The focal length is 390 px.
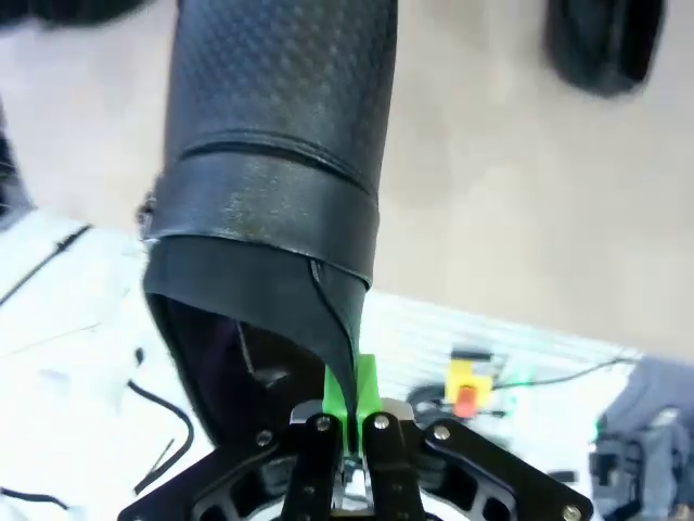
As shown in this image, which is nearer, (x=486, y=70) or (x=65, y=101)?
(x=486, y=70)

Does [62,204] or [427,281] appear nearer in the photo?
[427,281]

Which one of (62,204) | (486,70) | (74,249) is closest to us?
(486,70)

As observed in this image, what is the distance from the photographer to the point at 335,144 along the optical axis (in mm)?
99

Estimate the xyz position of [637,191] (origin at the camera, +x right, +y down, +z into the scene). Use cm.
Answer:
(25.1, -6.7, 26.9)

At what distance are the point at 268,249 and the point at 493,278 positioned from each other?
1.077 feet

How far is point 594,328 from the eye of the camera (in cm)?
37.0

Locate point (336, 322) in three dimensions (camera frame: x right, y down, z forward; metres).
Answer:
(-0.002, 0.014, 0.105)

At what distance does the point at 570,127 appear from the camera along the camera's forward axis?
0.860 feet

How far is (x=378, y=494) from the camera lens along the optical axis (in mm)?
83

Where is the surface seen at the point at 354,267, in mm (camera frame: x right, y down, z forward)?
(2, 0, 107)

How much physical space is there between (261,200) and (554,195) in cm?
29.4

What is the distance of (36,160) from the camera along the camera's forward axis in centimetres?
49.9

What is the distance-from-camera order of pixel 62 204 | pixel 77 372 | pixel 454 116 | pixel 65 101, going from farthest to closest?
pixel 77 372 > pixel 62 204 > pixel 65 101 > pixel 454 116

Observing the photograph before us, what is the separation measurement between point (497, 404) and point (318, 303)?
66.4cm

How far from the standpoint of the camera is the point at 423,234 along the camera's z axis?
0.374 metres

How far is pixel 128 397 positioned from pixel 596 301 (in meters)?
0.811

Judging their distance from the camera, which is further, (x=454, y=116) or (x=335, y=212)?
(x=454, y=116)

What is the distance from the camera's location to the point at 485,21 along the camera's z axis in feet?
0.775

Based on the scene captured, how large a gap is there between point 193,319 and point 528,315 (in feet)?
1.191

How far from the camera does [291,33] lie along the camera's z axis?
9.2 cm

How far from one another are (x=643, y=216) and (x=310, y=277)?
0.332 meters

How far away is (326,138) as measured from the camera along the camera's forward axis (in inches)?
3.83
